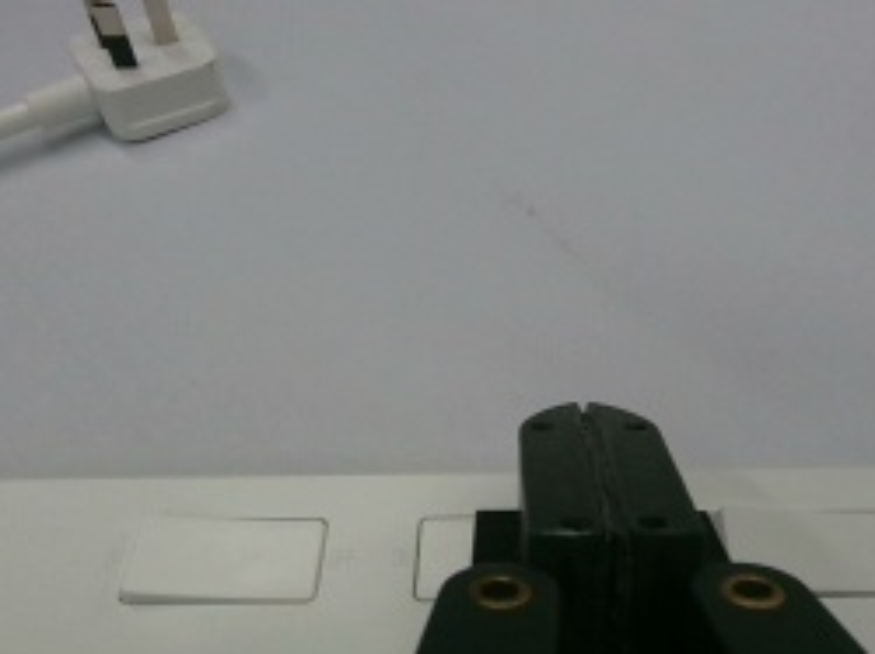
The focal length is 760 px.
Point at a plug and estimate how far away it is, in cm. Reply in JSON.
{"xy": [148, 61], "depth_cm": 21.5}
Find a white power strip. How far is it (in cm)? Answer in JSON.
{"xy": [40, 617], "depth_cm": 10.9}
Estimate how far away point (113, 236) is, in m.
0.196
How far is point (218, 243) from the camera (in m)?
0.193
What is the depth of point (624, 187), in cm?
20.2
